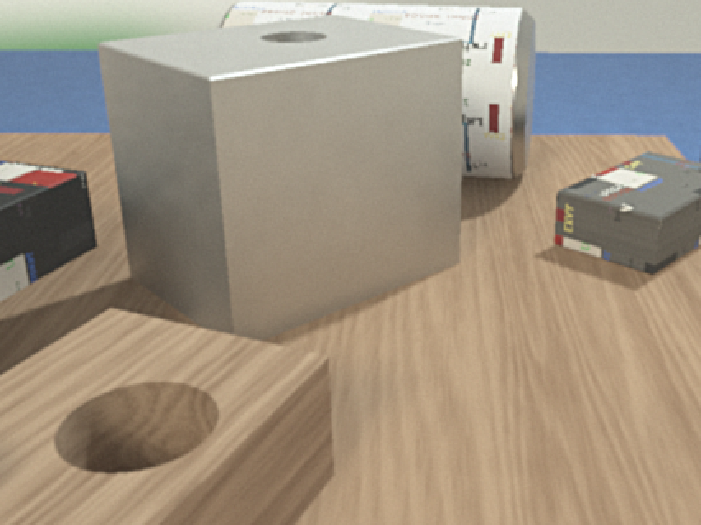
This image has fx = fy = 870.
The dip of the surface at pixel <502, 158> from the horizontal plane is 56 deg.
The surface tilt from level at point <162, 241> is 90 deg.
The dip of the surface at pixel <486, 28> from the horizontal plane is 31 deg.
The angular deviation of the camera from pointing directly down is 66 deg.
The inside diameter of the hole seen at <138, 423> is 1.0 inches.
